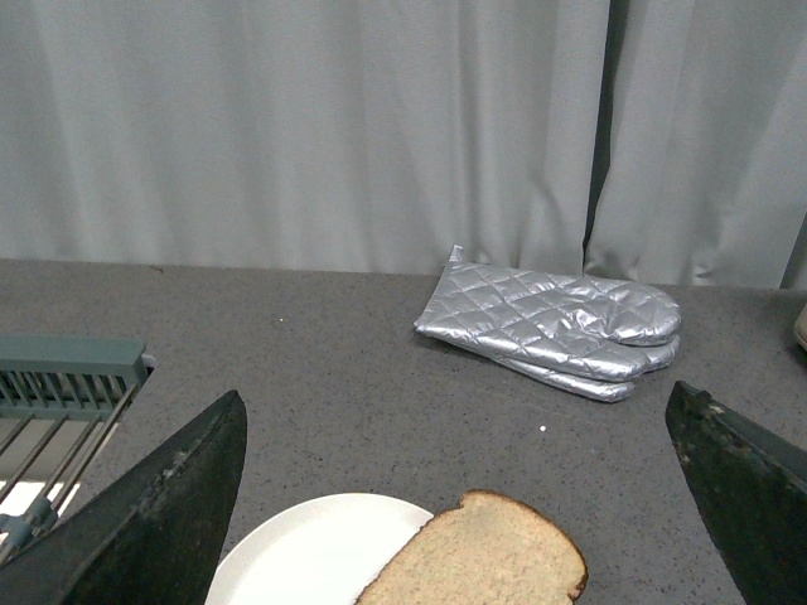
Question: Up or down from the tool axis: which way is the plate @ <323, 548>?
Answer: down

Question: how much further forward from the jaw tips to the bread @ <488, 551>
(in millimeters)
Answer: 118mm

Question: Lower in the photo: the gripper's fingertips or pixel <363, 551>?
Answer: pixel <363, 551>

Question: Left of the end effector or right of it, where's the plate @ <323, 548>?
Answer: left

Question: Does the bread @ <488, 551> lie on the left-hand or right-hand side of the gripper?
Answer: right

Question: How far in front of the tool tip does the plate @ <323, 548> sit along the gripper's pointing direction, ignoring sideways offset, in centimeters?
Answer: 13.6cm

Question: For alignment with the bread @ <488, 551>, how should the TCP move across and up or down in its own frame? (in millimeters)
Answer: right by 44mm; down by 222mm

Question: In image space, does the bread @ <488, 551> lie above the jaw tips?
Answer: no

